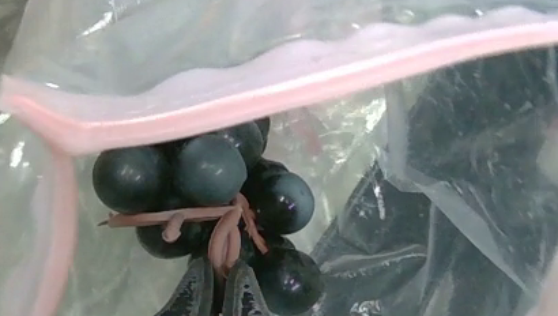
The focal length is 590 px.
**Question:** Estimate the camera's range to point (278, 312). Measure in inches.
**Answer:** 5.9 in

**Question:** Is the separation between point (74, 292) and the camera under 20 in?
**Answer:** yes

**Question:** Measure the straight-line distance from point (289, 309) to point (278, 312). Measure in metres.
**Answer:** 0.003 m

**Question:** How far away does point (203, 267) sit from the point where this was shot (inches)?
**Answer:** 5.1 in

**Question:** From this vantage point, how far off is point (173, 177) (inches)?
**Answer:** 5.7 in

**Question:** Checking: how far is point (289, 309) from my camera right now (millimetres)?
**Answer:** 149 mm

